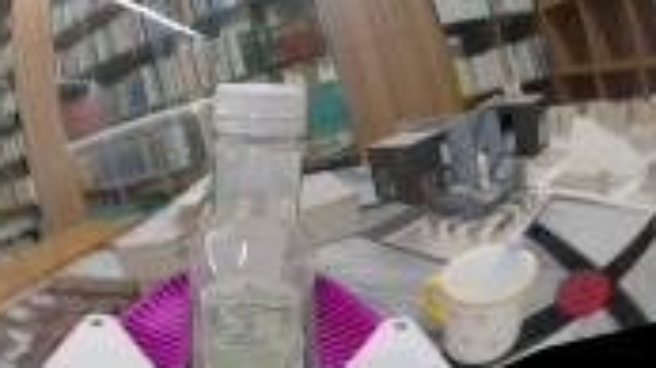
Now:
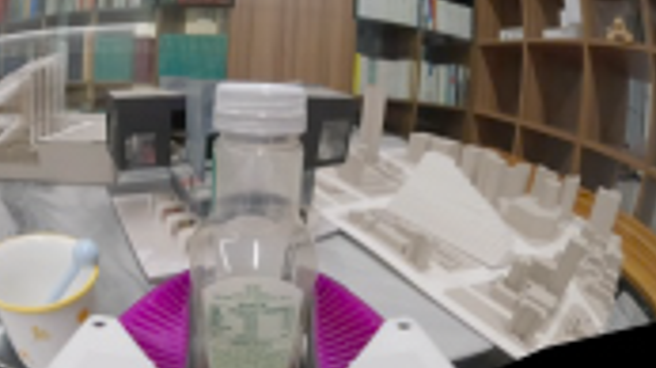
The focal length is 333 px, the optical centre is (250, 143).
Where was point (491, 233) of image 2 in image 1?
[629, 157]
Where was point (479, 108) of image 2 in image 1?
[562, 69]
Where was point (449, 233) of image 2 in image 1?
[608, 169]
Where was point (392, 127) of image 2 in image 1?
hidden
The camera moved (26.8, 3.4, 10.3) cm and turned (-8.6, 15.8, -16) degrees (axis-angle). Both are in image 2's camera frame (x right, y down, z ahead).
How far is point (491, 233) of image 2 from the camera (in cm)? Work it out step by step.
In image 1: (629, 157)
Lens distortion: too large to triangulate
Depth by eye ~ 37.3 cm
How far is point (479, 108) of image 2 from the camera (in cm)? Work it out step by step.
In image 1: (562, 69)
Lens distortion: too large to triangulate
Depth by eye ~ 194.1 cm
